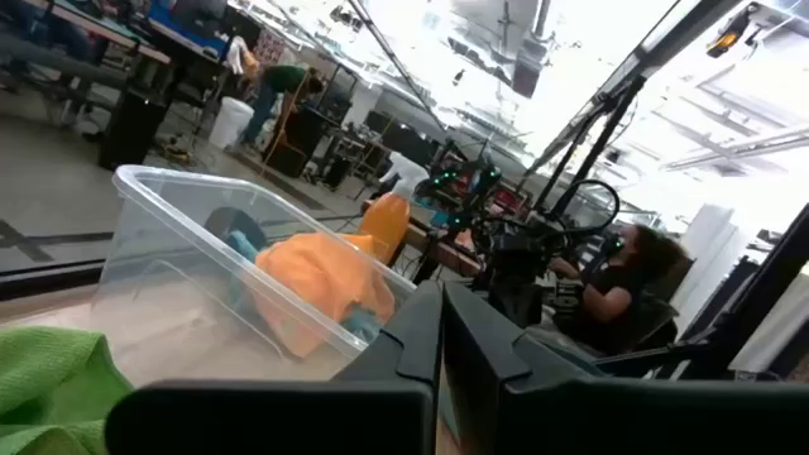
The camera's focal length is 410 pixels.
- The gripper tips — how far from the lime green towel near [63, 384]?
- 10 in
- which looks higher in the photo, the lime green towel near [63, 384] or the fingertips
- the fingertips
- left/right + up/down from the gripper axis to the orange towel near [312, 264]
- 4 in to the left, 5 in down
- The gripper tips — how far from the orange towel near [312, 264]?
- 13 in
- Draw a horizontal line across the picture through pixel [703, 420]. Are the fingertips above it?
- yes
